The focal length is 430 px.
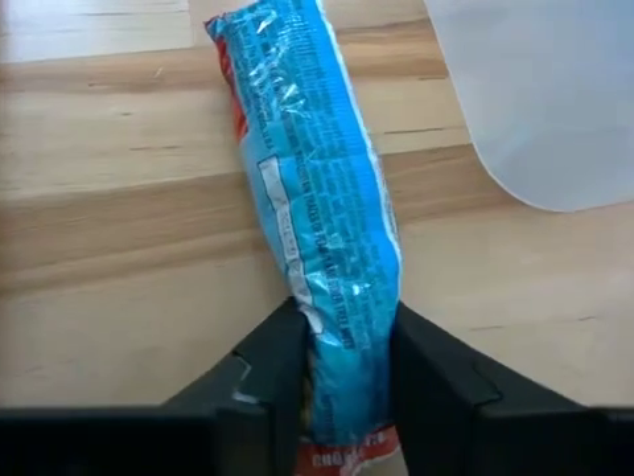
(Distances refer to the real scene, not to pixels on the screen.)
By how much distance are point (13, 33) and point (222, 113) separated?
63 mm

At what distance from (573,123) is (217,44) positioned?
9.8 cm

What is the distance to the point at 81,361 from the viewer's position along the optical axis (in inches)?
3.79

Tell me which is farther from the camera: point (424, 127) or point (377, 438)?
point (424, 127)

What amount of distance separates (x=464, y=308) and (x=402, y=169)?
0.039 m

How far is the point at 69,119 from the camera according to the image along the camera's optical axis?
0.110 meters

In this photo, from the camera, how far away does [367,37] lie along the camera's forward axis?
0.404ft

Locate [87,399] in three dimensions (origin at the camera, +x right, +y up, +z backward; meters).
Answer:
(-0.052, -0.037, -0.094)

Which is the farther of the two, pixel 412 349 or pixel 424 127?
pixel 424 127

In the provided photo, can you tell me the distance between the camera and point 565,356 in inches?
4.17

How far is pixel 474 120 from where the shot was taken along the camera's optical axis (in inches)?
4.69

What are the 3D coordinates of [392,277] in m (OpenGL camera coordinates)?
(0.015, -0.008, -0.088)

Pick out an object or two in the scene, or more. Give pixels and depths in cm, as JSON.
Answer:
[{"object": "bright blue granola bar", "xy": [320, 198], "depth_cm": 8.8}]

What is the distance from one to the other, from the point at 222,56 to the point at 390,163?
50mm

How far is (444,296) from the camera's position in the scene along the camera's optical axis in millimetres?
107

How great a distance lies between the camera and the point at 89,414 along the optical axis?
3.3cm

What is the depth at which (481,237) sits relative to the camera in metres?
0.112
